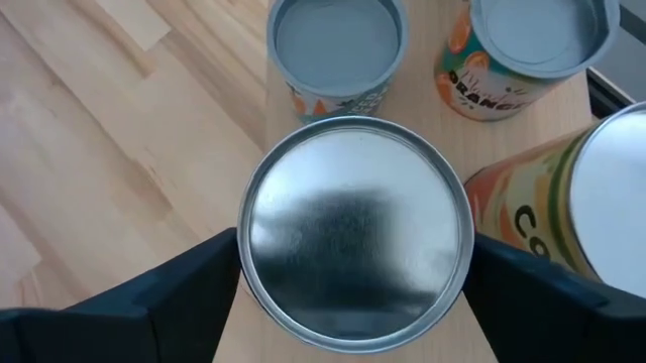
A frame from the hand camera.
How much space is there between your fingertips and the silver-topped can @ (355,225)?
1.4 cm
